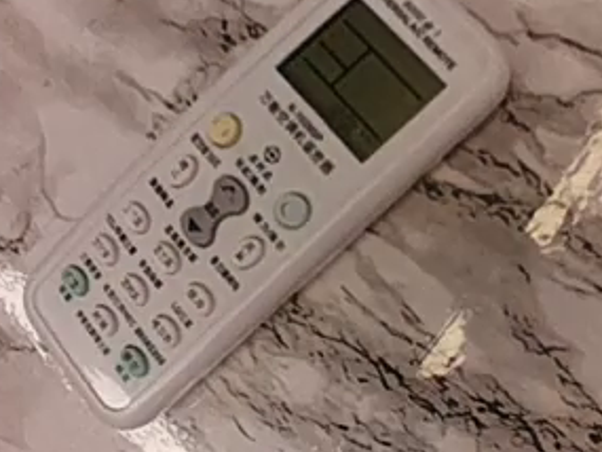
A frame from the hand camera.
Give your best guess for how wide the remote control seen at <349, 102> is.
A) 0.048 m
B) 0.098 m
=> A)
